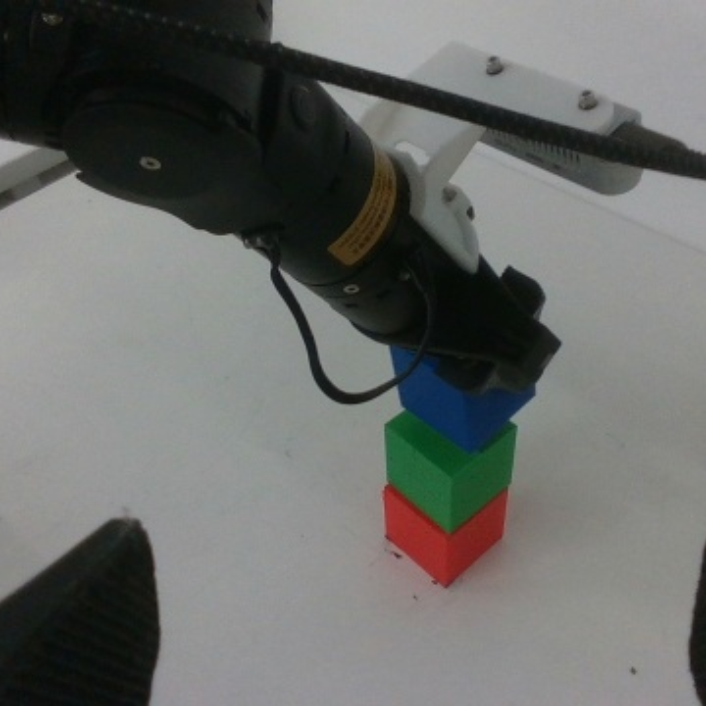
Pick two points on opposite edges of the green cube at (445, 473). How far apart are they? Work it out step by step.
True size ≈ 6.6 cm
Edge pixels: (387, 468), (508, 480)
Size in the image = √((508 - 387)² + (480 - 468)²) = 122 px
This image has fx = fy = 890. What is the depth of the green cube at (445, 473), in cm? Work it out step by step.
Depth = focal length × true size / size in the image = 890 × 6.6 / 122 = 48.1 cm
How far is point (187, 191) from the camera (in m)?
0.253
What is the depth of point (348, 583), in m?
0.512
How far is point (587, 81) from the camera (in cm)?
69.6
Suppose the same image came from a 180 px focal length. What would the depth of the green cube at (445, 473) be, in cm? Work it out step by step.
Depth = focal length × true size / size in the image = 180 × 6.6 / 122 = 9.7 cm
